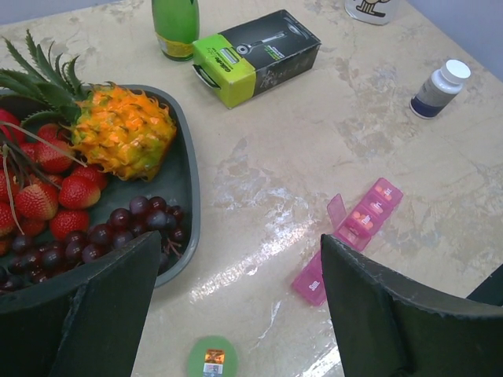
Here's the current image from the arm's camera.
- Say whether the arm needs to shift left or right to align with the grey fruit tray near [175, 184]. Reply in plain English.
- From what I can see, left.
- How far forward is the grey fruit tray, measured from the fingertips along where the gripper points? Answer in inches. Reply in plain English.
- Approximately 7.4 inches.
